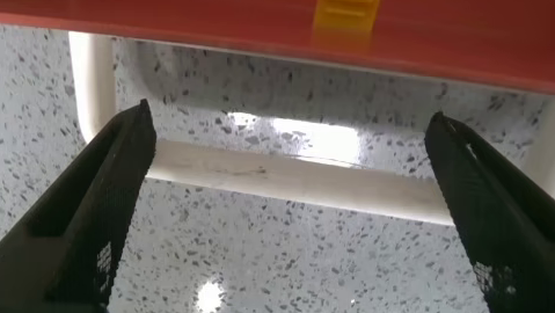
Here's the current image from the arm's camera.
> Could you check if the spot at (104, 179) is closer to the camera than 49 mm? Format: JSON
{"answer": false}
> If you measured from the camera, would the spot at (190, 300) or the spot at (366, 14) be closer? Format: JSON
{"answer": "spot at (366, 14)"}
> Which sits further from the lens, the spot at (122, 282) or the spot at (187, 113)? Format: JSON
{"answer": "spot at (122, 282)"}
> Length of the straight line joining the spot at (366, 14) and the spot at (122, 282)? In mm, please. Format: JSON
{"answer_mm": 182}
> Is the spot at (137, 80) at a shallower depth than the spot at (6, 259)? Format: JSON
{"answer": false}
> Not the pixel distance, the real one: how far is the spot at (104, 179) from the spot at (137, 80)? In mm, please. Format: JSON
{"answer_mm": 75}
